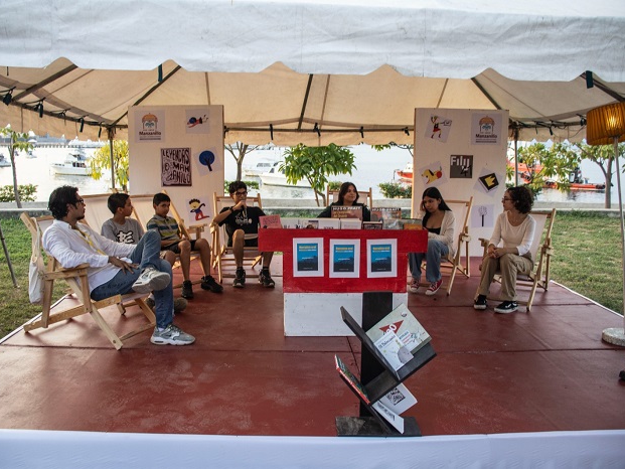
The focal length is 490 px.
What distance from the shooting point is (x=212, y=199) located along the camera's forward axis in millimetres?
6717

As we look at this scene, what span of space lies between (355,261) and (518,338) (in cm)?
143

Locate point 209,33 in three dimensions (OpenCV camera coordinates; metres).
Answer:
(-0.55, -1.08, 2.62)

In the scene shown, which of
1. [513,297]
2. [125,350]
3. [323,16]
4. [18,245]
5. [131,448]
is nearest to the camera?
[131,448]

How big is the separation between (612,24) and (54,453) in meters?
3.55

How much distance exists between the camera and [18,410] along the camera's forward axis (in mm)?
2599

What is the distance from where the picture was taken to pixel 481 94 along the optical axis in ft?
23.6

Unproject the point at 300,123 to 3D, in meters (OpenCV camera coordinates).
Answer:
(-0.20, -1.85, 8.16)

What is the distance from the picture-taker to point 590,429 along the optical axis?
8.26 ft

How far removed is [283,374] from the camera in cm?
312

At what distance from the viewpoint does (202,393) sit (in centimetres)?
283

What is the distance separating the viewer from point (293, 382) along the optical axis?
2996mm

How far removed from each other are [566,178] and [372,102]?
30.9 ft

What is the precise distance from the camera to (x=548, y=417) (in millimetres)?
2641

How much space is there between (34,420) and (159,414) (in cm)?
63

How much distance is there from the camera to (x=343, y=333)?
3842 millimetres

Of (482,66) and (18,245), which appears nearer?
(482,66)

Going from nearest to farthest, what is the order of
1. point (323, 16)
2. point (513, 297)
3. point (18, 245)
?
point (323, 16) → point (513, 297) → point (18, 245)

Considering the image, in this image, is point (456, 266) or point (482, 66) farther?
point (456, 266)

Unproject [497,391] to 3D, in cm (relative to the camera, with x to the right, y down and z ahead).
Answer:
(110, 93, 295)

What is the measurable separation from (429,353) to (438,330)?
1.97m

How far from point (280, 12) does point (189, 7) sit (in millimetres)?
479

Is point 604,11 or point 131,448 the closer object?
point 131,448
